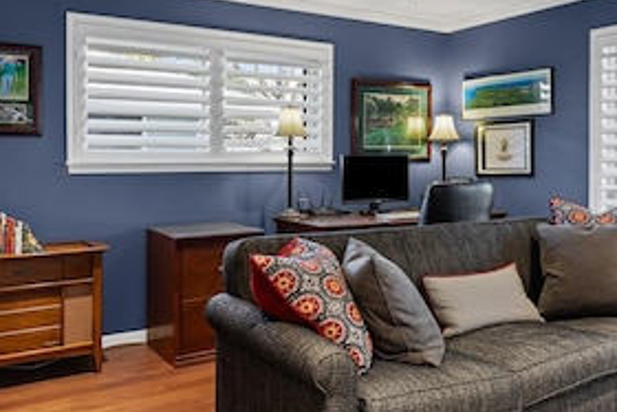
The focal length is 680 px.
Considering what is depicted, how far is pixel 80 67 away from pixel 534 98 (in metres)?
3.24

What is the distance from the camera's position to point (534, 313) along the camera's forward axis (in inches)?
123

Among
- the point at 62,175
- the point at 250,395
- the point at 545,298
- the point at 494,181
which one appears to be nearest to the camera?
the point at 250,395

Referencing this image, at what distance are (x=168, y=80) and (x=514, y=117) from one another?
8.72 feet

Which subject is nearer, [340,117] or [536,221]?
[536,221]

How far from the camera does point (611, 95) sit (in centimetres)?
442

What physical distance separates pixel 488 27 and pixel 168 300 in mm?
3357

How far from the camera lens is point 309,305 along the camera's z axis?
92.6 inches

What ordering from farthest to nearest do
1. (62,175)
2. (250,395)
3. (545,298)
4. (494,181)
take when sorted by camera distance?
(494,181)
(62,175)
(545,298)
(250,395)

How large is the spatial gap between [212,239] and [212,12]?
172 cm

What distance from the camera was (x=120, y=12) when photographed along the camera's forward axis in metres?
4.67

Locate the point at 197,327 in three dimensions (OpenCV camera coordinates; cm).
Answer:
(-65, 73, 441)

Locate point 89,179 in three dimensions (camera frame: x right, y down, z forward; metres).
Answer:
(-1.39, -0.19, 4.65)

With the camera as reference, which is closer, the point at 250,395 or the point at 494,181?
the point at 250,395

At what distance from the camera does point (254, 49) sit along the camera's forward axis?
16.7 ft

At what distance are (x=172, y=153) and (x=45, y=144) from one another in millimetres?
796

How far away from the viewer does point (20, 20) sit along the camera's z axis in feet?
14.4

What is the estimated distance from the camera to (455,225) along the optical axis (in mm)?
3315

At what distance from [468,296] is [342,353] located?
1.03 meters

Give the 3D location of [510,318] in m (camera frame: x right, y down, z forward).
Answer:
(0.92, 0.51, 3.02)

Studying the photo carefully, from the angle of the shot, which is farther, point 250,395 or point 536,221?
point 536,221

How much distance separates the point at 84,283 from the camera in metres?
4.25

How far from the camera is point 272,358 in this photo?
2.34 meters
